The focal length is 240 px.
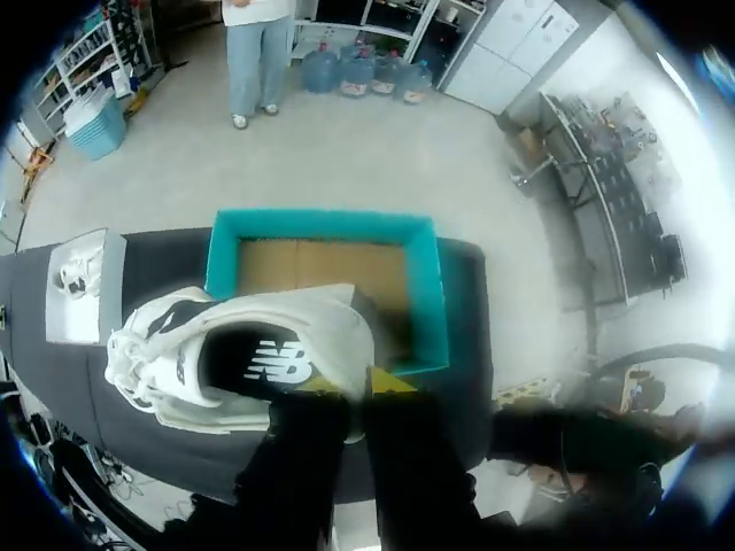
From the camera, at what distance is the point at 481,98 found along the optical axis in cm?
193.0

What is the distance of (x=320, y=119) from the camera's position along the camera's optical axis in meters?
1.56

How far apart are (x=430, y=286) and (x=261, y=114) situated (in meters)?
1.90

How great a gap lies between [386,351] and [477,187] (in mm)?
1750

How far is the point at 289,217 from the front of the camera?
1.363 feet

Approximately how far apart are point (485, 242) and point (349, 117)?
142.2cm

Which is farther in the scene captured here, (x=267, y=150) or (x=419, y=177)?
(x=419, y=177)

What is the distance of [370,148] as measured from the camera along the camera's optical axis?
1.58m

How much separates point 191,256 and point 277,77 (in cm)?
154.3

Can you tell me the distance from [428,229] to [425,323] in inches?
7.33

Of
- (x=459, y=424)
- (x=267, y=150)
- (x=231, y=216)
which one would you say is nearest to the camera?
(x=231, y=216)

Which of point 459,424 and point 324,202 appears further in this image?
point 324,202

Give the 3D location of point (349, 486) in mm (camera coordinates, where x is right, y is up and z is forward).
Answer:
(-25, -510, 431)

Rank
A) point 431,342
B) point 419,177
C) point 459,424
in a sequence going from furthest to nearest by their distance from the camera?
point 419,177, point 459,424, point 431,342

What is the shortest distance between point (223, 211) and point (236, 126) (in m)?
1.63

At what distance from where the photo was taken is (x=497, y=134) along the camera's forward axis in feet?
6.62

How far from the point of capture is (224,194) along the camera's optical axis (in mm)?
1290

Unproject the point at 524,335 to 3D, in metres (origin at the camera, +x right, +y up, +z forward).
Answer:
(1.255, -0.440, 1.504)

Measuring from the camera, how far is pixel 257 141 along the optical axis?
4.646 feet

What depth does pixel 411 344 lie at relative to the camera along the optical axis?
0.53 m

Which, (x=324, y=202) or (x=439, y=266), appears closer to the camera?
(x=439, y=266)

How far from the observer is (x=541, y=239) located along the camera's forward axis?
1780mm

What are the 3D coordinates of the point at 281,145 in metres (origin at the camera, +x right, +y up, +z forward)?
(-0.542, 0.925, 1.444)
